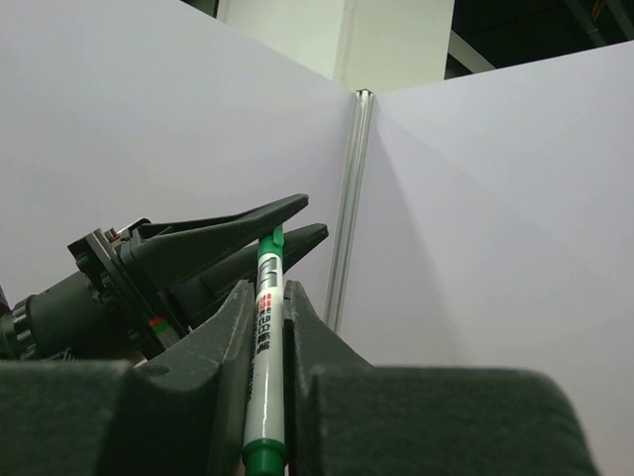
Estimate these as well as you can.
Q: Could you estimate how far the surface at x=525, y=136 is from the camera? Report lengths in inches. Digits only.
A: 20.8
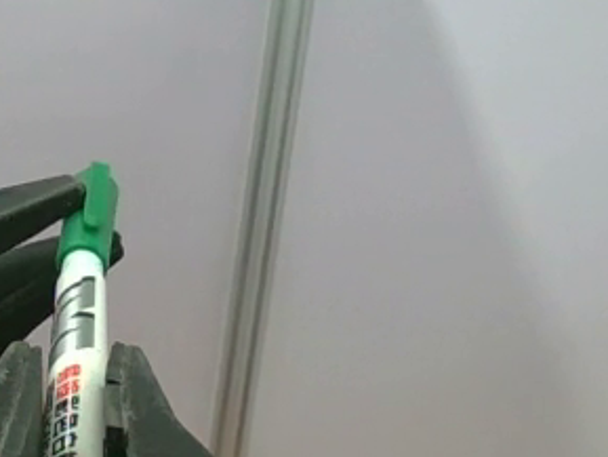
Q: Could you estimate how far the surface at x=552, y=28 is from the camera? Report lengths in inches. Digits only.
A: 28.8
